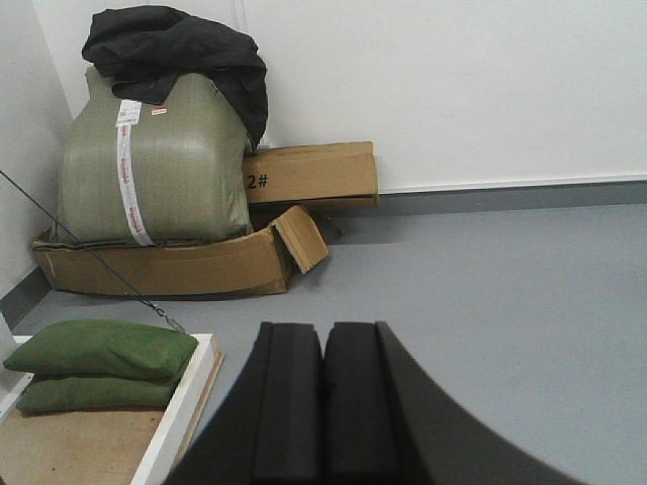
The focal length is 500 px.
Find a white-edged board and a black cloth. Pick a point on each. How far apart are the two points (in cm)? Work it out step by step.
White-edged board: pixel (187, 405), depth ≈ 123.4 cm
Black cloth: pixel (177, 45), depth ≈ 163.0 cm
Gap across the image ≈ 103.3 cm
Depth gap = 163.0 - 123.4 = 39.6 cm
Distance = sqrt(gap across the image^2 + depth gap^2) = sqrt(103.3^2 + 39.6^2) = 110.6 cm
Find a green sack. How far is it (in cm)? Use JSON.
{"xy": [153, 167], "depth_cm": 155.0}
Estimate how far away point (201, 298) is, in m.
1.760
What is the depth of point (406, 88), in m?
1.888
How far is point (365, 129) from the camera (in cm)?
198.6
